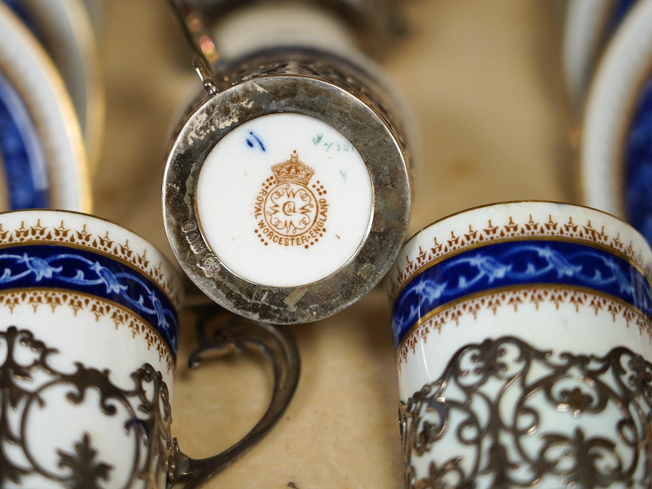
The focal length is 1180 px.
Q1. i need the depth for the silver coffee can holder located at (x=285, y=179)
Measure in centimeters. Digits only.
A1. 22.6

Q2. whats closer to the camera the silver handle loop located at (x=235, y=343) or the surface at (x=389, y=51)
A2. silver handle loop located at (x=235, y=343)

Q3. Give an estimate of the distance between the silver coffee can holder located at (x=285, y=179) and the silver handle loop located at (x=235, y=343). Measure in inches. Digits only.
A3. 1.7

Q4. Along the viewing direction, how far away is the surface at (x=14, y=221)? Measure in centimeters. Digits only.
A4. 22.0

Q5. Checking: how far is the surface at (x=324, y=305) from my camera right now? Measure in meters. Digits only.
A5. 0.224

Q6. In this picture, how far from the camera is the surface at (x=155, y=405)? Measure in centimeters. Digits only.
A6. 21.8

